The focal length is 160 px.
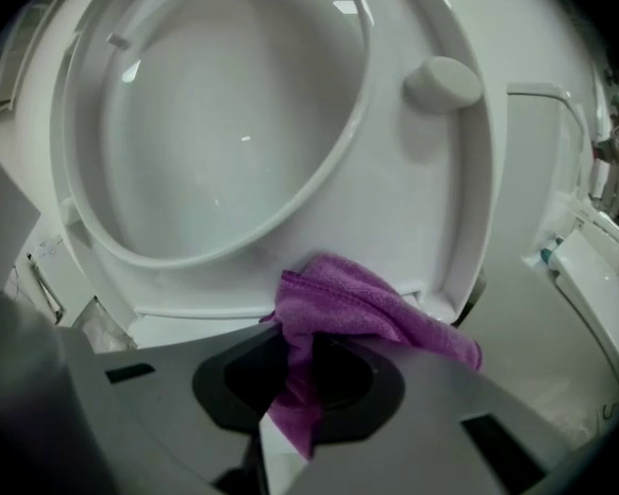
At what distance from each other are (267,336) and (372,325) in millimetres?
61

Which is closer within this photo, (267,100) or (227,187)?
(267,100)

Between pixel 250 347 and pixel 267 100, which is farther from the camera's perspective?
pixel 267 100

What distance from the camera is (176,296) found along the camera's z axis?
131 mm

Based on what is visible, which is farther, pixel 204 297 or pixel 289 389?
pixel 204 297

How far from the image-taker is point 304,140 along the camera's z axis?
0.371ft

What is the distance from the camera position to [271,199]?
0.13m

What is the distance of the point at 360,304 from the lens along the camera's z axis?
9.3cm

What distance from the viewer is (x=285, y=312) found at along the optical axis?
0.10 metres

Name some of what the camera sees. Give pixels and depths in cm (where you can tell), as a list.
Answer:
- purple cloth (352, 302): 9.5 cm
- raised toilet seat (404, 205)

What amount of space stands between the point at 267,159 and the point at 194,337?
187mm

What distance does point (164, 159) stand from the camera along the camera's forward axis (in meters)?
0.11

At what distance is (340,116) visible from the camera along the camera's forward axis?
0.10 metres

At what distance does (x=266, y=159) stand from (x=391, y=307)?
141 millimetres

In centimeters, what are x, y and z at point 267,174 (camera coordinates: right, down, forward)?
(-3.5, -6.1, 12.5)

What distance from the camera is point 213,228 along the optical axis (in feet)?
0.46

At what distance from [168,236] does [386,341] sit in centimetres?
21.9

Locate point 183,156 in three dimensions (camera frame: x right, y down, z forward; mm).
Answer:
(-118, -85, 113)
